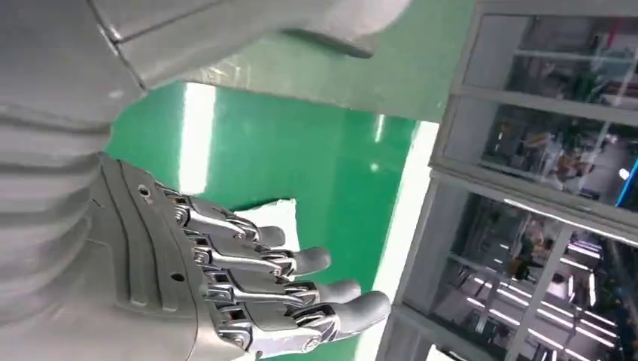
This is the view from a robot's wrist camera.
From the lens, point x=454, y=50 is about 23.5 inches away.
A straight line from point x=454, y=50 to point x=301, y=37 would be 15.8 inches long.
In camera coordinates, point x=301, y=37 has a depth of 12.3 inches.
